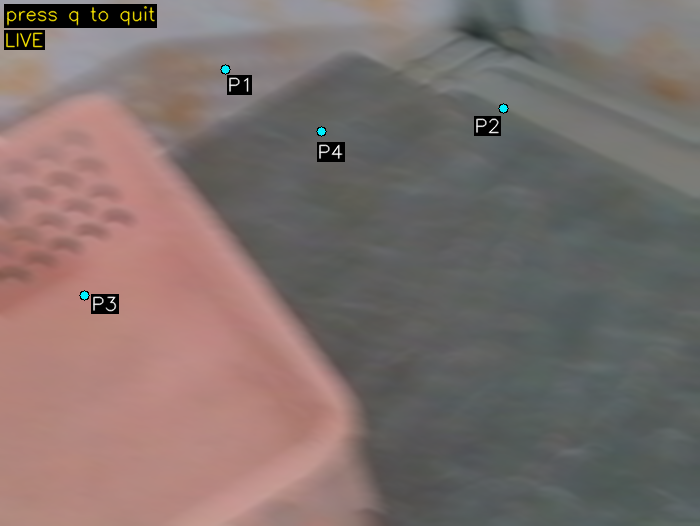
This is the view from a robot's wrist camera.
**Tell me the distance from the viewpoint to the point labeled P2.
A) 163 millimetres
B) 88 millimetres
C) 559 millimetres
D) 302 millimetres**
C)

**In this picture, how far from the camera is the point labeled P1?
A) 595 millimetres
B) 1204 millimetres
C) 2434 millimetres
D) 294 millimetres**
A)

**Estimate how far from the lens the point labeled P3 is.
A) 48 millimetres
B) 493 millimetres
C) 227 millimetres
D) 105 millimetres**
B)

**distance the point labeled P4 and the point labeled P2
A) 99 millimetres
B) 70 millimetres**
A)

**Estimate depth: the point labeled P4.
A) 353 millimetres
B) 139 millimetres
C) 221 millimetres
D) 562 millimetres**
D)

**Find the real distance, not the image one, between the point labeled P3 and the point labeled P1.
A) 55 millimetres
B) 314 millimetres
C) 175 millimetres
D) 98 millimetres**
C)

